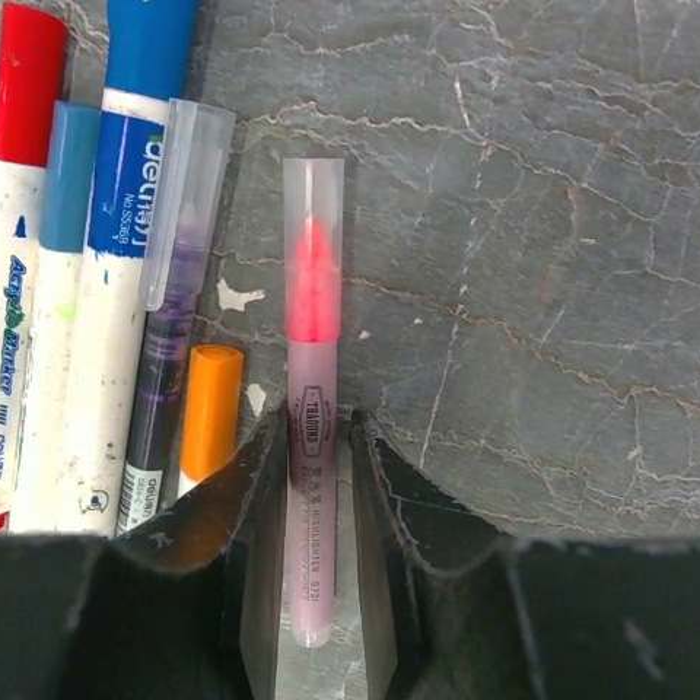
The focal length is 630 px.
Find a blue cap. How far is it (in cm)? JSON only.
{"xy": [156, 28], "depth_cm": 11.9}
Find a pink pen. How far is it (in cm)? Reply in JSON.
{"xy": [311, 174], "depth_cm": 13.3}
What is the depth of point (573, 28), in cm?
12.7
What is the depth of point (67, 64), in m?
0.134
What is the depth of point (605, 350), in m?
0.145
